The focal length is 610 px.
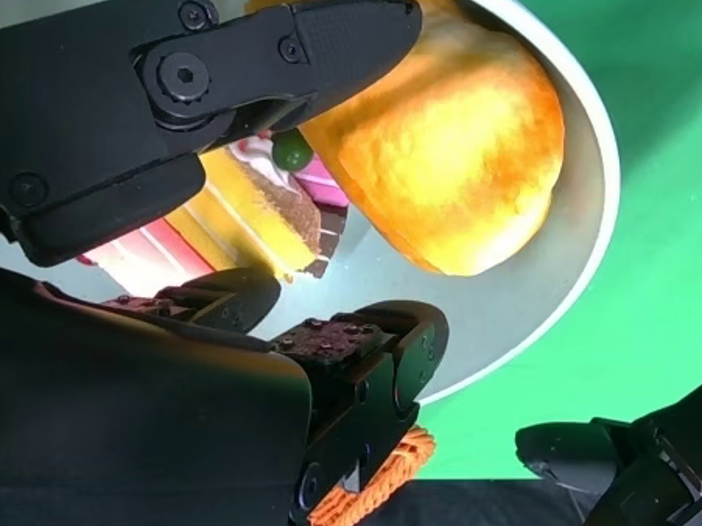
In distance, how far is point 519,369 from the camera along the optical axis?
430mm

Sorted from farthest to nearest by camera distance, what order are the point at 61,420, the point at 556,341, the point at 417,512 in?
the point at 417,512, the point at 556,341, the point at 61,420

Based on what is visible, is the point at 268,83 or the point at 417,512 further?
the point at 417,512

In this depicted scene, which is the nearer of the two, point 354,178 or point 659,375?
point 354,178

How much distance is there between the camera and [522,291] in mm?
201

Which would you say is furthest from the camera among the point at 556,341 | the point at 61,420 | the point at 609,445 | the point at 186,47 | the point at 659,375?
the point at 659,375

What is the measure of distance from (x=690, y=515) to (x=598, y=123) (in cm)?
12.5

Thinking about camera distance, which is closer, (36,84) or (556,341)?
(36,84)

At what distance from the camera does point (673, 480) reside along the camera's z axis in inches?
7.42

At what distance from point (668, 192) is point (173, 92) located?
285 millimetres

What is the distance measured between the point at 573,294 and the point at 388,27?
115 mm

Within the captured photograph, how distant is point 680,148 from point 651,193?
2.9 centimetres

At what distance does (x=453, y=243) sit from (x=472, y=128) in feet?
0.086

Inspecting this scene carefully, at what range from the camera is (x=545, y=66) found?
0.131 meters

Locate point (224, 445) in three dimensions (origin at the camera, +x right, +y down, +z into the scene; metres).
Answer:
(-0.014, 0.021, 0.069)

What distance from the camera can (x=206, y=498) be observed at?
0.220 ft

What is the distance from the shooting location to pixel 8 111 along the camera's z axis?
0.215ft

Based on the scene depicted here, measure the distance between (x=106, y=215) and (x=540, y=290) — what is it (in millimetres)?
149

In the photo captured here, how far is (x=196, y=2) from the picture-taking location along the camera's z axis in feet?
0.258

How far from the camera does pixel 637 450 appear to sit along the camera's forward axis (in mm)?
204

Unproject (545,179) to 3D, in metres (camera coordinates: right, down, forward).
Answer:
(0.043, -0.019, 0.135)

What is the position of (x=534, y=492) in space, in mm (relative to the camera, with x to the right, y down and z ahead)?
(297, 372, 1016)

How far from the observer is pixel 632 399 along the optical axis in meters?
0.495
